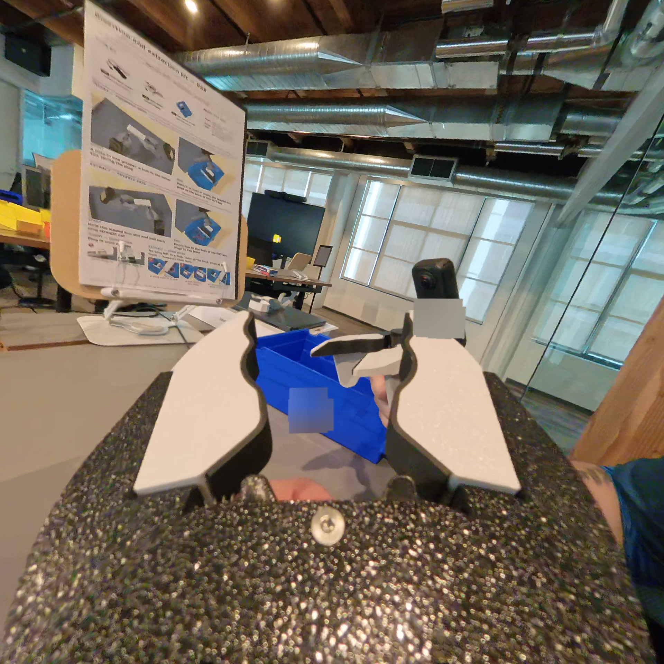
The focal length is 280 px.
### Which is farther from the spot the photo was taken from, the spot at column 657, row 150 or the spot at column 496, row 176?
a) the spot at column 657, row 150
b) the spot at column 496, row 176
b) the spot at column 496, row 176

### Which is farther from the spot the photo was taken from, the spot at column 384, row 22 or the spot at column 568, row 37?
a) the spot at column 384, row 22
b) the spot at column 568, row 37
a) the spot at column 384, row 22

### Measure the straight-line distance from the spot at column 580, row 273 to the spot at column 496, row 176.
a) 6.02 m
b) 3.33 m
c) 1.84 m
c) 1.84 m

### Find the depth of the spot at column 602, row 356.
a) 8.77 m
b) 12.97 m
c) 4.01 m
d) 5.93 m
c) 4.01 m

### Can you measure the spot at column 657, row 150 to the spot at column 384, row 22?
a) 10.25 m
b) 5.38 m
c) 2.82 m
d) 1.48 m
c) 2.82 m

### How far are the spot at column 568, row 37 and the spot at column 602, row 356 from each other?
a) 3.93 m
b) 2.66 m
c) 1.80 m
a) 3.93 m

